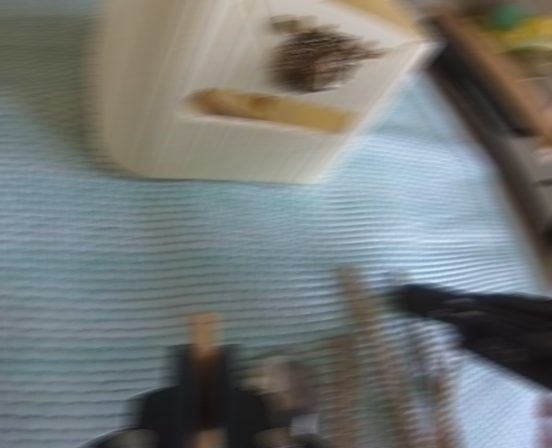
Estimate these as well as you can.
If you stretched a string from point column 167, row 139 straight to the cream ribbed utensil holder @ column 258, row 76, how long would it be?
approx. 5.5 centimetres
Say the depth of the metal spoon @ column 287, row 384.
approx. 18.7 centimetres
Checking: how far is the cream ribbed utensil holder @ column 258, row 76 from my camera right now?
approx. 18.1 centimetres
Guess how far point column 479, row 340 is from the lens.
approx. 16.8 centimetres
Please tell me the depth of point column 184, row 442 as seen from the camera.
approx. 7.4 centimetres
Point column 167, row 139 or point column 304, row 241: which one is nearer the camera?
point column 167, row 139
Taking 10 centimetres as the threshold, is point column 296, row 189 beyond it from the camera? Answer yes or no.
yes
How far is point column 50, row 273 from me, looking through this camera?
approx. 16.5 centimetres
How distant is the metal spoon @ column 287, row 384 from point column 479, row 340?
approx. 9.4 centimetres
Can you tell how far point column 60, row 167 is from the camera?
approx. 19.9 centimetres
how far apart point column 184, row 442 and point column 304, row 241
approx. 18.5 centimetres
